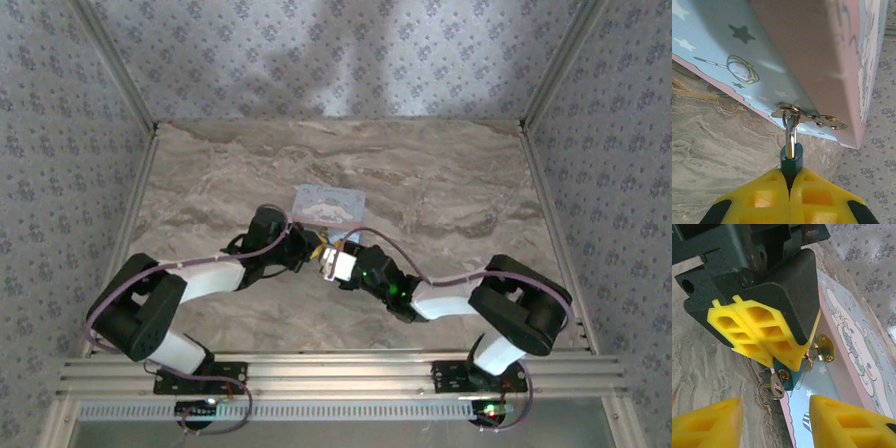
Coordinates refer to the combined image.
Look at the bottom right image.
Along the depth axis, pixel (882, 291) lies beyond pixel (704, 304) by 41.0 centimetres.
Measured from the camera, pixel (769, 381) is 19.5 centimetres away.
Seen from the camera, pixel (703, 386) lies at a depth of 15.0 centimetres.
